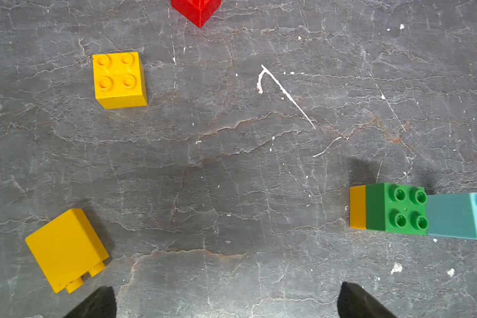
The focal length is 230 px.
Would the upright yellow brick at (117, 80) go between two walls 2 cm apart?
no
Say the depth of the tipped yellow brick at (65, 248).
Measured from the camera, the tipped yellow brick at (65, 248) is 14.9 cm away.
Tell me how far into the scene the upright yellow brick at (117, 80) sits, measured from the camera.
The distance from the camera to the upright yellow brick at (117, 80) is 16.7 cm.
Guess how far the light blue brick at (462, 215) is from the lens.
Along the camera's viewing axis, the light blue brick at (462, 215) is 17.6 cm out.
